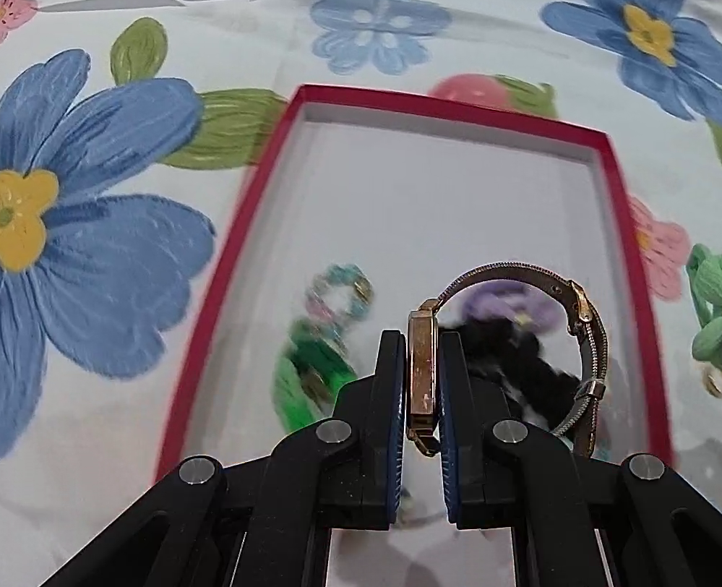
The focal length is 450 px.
Input: I need to know: is point (628, 188) over 600 millimetres from the camera? (yes/no)
Output: no
Input: Depth difference? point (259, 45) vs. point (324, 210). Answer in mm.
Output: 46
Input: What's the camera-distance offset of point (409, 98) beyond point (140, 196)? Answer in mm.
Output: 40
Input: Estimate the true distance between point (259, 45) and point (628, 188). Answer in mm.
Output: 294
